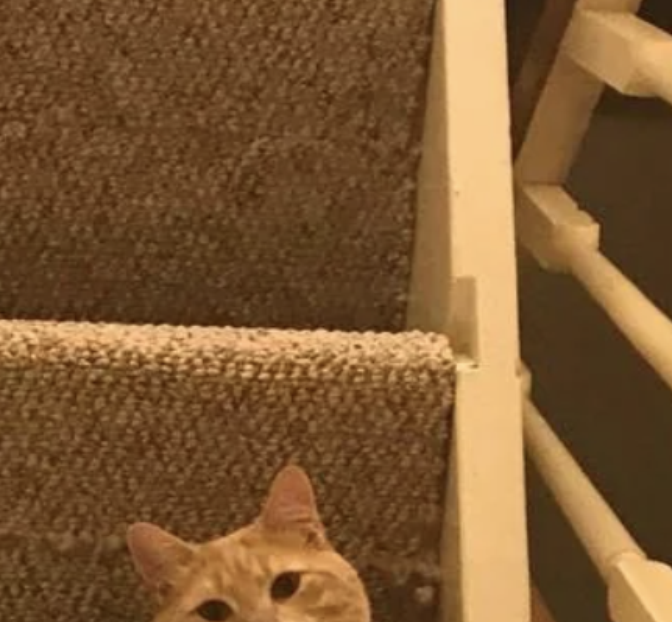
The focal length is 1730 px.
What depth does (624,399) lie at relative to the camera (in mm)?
2147

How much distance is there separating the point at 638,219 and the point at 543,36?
1.96 ft

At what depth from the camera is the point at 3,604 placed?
1.08 m

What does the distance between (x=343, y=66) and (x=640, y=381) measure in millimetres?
1045

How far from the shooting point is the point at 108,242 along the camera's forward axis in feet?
3.94

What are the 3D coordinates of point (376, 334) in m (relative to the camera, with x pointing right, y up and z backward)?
(0.03, -0.02, -1.13)

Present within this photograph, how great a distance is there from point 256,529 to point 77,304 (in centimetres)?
27

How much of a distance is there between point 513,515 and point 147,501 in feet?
0.76

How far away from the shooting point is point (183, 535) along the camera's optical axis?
112cm

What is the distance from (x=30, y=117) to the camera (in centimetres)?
118

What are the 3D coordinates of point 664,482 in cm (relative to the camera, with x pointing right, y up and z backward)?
(41, -21, -215)

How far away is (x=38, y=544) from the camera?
1.07 metres

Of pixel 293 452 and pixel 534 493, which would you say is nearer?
pixel 293 452

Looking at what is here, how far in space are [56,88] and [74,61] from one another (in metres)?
0.02

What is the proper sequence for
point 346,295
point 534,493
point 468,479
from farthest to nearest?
1. point 534,493
2. point 346,295
3. point 468,479

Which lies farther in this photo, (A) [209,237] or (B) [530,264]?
(B) [530,264]

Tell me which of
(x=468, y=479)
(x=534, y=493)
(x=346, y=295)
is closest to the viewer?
(x=468, y=479)

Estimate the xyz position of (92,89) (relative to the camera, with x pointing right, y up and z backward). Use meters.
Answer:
(-0.16, 0.15, -1.18)

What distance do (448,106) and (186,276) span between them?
0.74ft

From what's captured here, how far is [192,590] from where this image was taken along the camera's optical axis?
1.01 meters

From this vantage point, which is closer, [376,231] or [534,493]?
[376,231]

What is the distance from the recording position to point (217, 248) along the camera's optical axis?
1219 mm

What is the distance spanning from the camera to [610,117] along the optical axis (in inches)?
79.7
